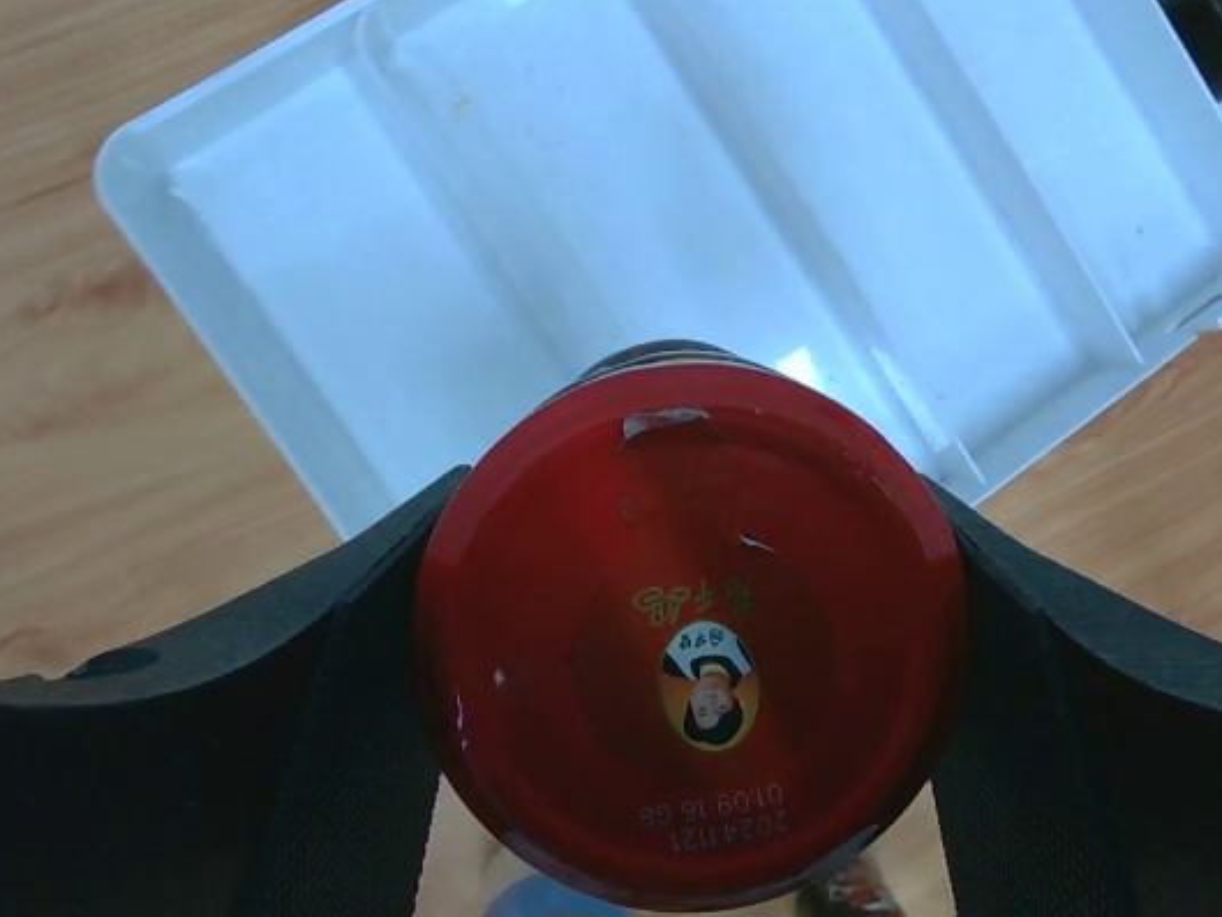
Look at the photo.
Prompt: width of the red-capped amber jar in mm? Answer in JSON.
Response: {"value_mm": 62}

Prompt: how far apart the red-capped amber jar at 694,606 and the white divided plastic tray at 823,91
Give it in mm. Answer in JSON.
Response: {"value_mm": 299}

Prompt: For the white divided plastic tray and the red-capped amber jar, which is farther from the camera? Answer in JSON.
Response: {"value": "white divided plastic tray"}

